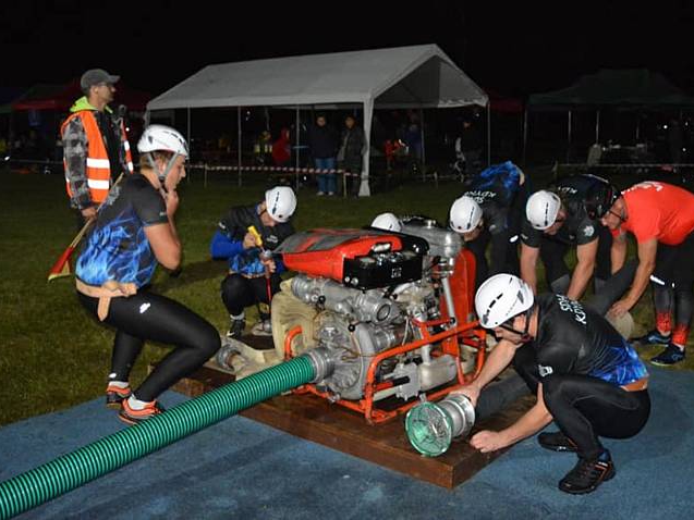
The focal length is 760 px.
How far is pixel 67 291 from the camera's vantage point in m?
8.27

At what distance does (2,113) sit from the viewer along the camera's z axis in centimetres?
2922

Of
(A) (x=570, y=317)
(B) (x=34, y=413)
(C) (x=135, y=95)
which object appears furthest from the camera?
(C) (x=135, y=95)

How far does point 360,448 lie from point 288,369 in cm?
59

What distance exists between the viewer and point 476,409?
14.4ft

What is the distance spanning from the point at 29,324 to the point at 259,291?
2.50m

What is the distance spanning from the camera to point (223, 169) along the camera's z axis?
67.2 feet

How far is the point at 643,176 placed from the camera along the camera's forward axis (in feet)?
75.0

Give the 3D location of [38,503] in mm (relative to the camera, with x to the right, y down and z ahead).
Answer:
(-1292, 1021, 3204)

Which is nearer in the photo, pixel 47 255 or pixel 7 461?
pixel 7 461

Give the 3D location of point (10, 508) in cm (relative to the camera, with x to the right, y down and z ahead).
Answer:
(-136, 101, 310)

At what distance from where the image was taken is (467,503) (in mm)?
3694

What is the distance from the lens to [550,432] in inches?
177

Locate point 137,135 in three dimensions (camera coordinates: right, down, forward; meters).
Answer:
(-7.75, -4.62, 28.24)

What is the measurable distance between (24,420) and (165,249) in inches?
67.1

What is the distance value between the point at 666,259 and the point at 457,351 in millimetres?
2328

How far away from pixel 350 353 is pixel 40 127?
26.9 metres

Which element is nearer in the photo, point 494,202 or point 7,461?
point 7,461

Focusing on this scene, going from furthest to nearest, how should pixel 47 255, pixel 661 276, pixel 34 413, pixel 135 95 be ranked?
pixel 135 95, pixel 47 255, pixel 661 276, pixel 34 413

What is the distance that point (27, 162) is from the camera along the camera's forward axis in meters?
26.7

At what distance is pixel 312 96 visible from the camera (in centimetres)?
1748

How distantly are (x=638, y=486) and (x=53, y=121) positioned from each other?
27.7 m

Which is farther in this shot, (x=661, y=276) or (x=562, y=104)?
(x=562, y=104)
